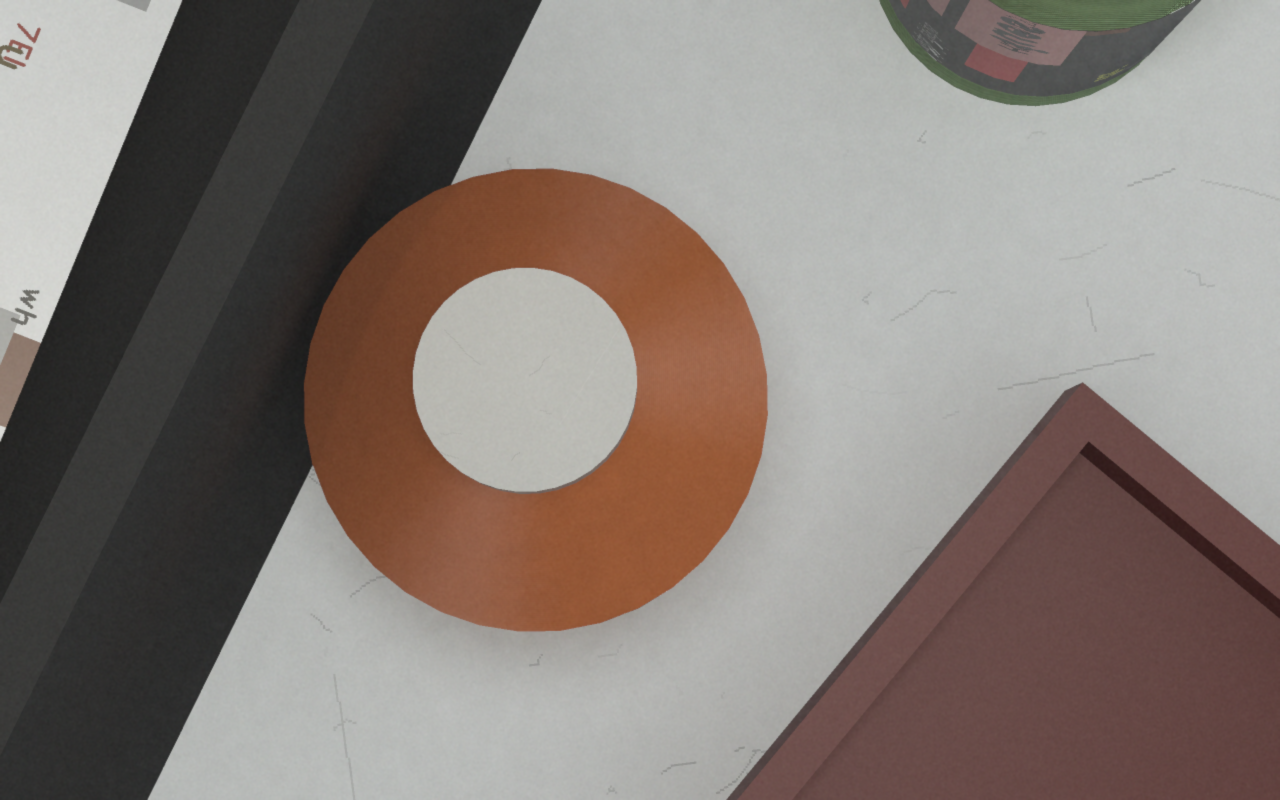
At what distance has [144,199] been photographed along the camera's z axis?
0.727 metres

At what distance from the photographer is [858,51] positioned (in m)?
0.732

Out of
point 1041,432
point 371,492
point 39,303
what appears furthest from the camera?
point 1041,432

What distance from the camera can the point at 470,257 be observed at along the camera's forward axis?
0.577 meters

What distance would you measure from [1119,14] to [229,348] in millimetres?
159

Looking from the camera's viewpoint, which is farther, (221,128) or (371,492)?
(221,128)

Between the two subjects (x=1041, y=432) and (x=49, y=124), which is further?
(x=1041, y=432)

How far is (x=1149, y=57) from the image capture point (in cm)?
73.1

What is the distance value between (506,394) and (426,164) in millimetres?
135

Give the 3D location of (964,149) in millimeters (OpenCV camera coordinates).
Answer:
(58, -45, 731)

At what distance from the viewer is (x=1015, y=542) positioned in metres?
0.724

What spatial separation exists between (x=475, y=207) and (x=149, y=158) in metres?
0.152

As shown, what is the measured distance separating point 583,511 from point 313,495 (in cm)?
16.5

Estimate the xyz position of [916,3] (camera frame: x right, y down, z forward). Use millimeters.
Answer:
(47, -67, 687)

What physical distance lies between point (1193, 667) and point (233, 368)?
0.780 feet

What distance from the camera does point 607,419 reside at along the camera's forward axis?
0.542m

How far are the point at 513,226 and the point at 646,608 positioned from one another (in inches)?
6.24

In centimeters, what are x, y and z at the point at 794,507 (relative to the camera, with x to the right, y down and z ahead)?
(2.8, 1.9, 72.8)

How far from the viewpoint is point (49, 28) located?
63.3 centimetres

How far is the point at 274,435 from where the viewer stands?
0.641m

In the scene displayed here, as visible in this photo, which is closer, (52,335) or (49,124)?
(49,124)

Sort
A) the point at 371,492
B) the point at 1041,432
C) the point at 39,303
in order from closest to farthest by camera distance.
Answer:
the point at 371,492 → the point at 39,303 → the point at 1041,432

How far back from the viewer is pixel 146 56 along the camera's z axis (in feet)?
2.080
